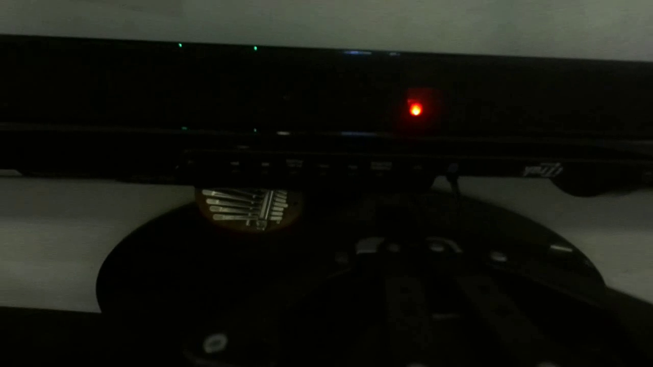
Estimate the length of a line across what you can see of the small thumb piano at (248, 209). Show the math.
Actual size ≈ 6.5 cm
Opposite edges: (200, 209), (301, 211)
Size in pixels = sqrt((301 - 200)^2 + (211 - 209)^2) = 101 px
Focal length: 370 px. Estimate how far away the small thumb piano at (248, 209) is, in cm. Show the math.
Depth = focal length * actual size / size in pixels = 370 * 6.5 / 101 = 23.8 cm
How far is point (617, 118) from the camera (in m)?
0.172
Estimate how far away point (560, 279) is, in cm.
10.5
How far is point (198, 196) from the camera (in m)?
0.237
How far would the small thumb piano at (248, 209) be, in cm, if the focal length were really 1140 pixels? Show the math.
Depth = focal length * actual size / size in pixels = 1140 * 6.5 / 101 = 73.4 cm
